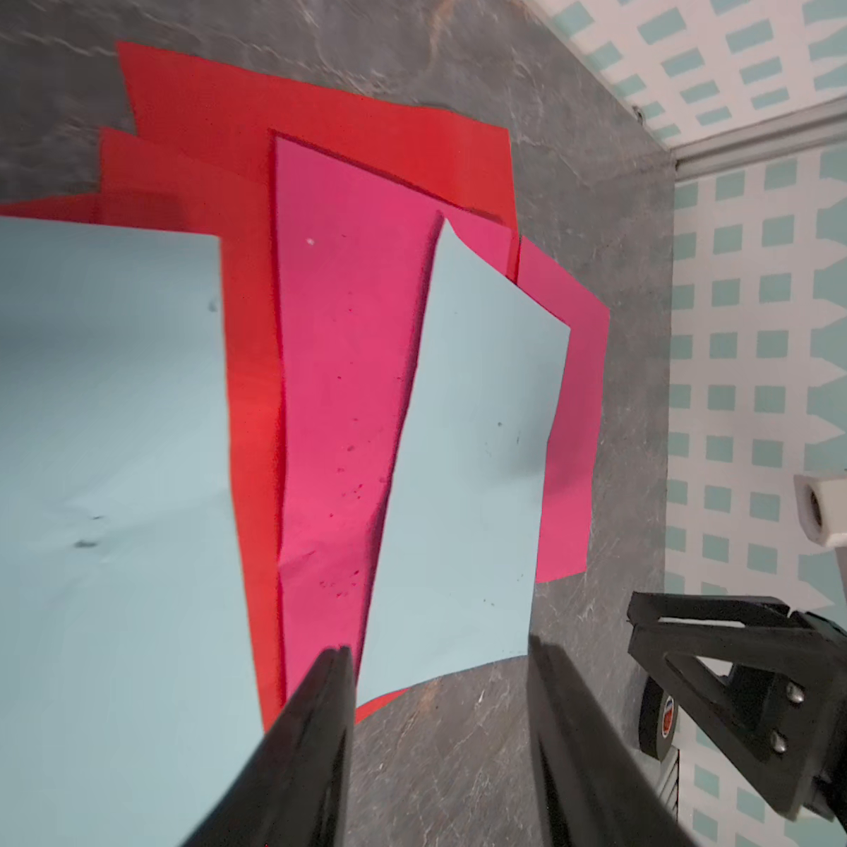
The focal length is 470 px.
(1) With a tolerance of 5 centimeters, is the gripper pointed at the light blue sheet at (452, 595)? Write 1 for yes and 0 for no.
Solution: 0
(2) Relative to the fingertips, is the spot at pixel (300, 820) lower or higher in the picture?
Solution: lower
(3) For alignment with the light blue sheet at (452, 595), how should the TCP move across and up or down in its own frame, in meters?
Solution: right: 0.010 meters and down: 0.112 meters
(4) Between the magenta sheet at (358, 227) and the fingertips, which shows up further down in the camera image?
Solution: the fingertips
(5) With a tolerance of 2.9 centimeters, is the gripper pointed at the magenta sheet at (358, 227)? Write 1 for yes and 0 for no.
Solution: 0
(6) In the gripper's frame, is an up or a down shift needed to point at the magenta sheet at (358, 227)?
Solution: up
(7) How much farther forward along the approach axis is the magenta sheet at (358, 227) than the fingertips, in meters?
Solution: 0.148 meters
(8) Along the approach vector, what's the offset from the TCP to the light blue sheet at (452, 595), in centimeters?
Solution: 12.5 centimeters
